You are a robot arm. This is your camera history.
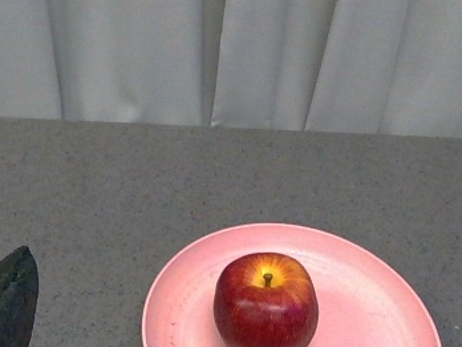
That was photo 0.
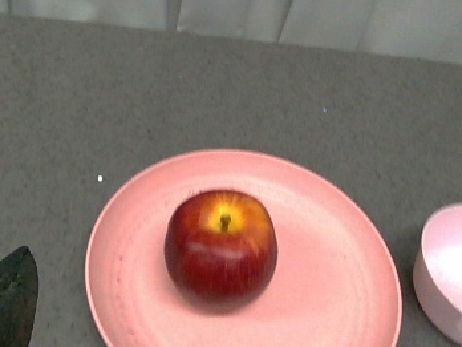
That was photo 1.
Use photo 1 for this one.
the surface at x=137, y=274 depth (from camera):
38.9 centimeters
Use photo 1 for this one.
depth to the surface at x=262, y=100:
57.5 centimeters
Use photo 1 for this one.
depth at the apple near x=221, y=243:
33.6 centimeters
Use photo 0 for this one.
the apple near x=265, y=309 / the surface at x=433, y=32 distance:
45.2 centimeters
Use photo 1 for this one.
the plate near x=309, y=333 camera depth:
38.2 centimeters
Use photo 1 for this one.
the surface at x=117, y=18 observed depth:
63.1 centimeters
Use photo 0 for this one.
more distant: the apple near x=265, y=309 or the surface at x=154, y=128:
the surface at x=154, y=128
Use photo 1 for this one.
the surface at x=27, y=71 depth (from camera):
54.4 centimeters
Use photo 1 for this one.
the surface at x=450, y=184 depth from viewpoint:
53.3 centimeters
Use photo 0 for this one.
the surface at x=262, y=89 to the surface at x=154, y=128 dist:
15.1 centimeters
